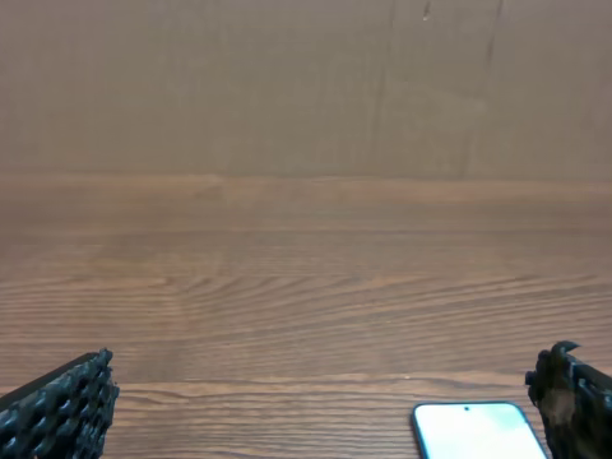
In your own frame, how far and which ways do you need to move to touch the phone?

right 11.0 centimeters, down 15.9 centimeters, forward 11.0 centimeters

